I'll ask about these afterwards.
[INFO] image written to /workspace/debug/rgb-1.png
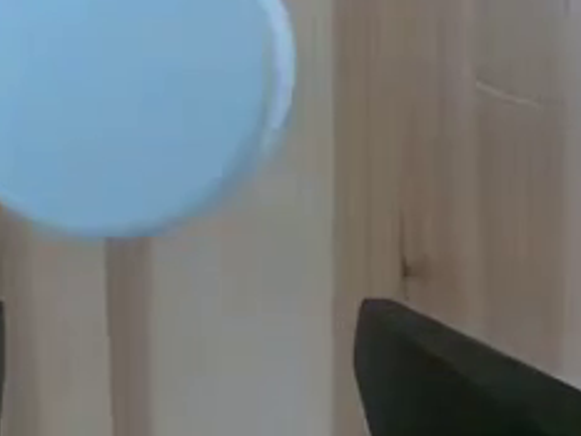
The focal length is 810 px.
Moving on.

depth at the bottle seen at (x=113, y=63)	8.0 cm
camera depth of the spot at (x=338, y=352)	16.0 cm
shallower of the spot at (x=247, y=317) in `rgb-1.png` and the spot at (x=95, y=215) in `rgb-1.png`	the spot at (x=95, y=215) in `rgb-1.png`
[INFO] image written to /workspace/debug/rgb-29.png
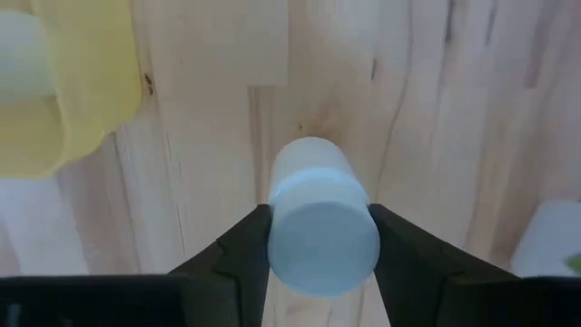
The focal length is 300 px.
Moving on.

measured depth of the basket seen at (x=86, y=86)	10.3 cm
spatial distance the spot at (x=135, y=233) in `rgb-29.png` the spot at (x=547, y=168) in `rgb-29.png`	24.9 cm
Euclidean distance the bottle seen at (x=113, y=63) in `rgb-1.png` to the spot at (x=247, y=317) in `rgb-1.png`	8.7 cm
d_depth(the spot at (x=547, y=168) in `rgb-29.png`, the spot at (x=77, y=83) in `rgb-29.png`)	7.0 cm
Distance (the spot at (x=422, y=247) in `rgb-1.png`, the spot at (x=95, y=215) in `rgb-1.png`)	8.4 cm
